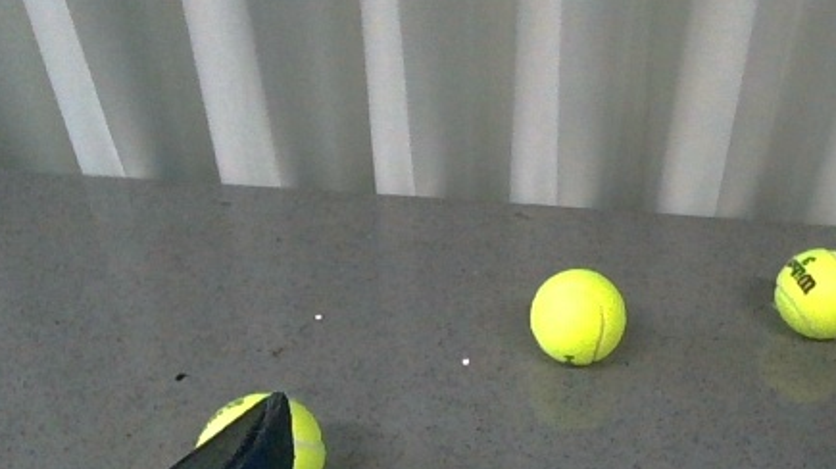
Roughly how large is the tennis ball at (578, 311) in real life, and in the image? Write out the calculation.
Actual span: about 6.6 cm
Edge pixels: (578, 270), (578, 364)
Apparent span = 364 - 270 = 94 px
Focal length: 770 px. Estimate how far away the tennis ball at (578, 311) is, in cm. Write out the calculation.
Depth = focal length * actual span / apparent span = 770 * 6.6 / 94 = 54.1 cm
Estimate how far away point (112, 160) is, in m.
0.77
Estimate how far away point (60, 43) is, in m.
0.70
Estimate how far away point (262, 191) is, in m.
0.76
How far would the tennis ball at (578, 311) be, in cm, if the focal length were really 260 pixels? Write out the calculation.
Depth = focal length * actual span / apparent span = 260 * 6.6 / 94 = 18.3 cm
